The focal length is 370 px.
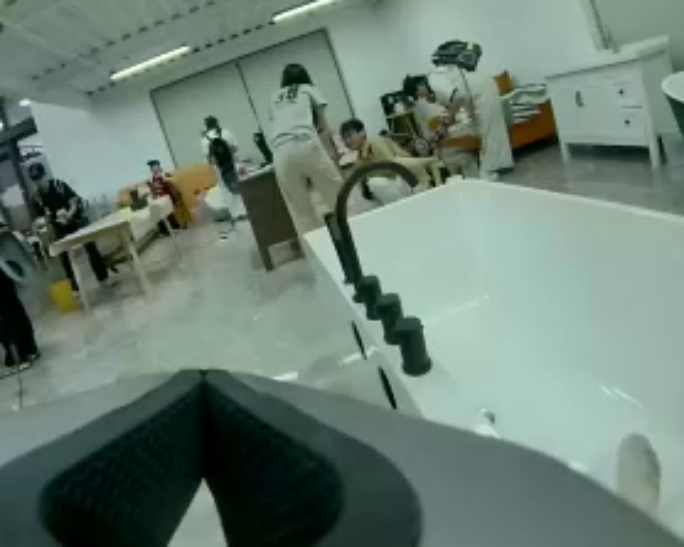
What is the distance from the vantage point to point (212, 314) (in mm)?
2462

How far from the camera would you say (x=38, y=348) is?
2365 millimetres

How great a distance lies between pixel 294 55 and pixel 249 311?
391.3 centimetres

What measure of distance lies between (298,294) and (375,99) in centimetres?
379.6

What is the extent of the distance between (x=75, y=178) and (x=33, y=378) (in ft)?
11.693

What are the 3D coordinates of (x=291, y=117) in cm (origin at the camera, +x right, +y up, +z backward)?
(-26.4, 92.3, -210.2)

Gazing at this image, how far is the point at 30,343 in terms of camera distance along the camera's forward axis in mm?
2173

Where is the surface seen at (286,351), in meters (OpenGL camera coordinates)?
(-0.259, -0.385, -1.879)

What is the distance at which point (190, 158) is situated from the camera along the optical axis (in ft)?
15.328

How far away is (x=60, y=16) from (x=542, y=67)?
16.696 feet

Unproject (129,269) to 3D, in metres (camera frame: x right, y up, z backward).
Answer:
(-2.546, -0.047, -4.089)

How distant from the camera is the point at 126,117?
4.114m

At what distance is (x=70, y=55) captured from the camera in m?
3.206

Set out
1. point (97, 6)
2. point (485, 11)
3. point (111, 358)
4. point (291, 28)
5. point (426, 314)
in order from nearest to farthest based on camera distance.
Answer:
point (426, 314), point (111, 358), point (97, 6), point (485, 11), point (291, 28)

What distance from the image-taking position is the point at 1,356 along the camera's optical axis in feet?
7.393

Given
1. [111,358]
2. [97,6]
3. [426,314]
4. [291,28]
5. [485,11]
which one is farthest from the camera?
[291,28]

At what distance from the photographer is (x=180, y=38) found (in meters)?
3.893

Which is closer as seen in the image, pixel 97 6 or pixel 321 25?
pixel 97 6

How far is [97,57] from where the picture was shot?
11.753 ft

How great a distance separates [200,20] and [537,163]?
13.833 feet

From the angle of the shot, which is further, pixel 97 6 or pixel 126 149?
pixel 126 149

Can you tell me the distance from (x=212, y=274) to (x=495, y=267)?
241.1 cm

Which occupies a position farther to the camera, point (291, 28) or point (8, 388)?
point (291, 28)
